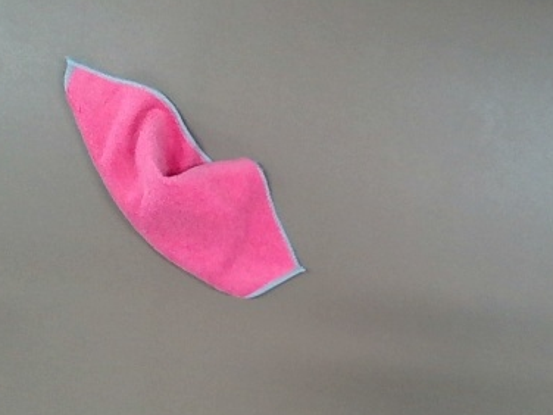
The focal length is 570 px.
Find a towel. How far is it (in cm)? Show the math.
Location: (178, 175)
Edge pixels: (71, 109), (298, 274)
Size in pixels = √((298 - 71)² + (274 - 109)²) = 281 px
Physical size ≈ 27.0 cm
Depth = focal length × physical size / size in pixels = 570 × 27.0 / 281 = 54.8 cm
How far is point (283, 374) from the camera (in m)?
0.587
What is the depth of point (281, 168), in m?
0.556
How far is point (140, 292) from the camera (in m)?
0.567
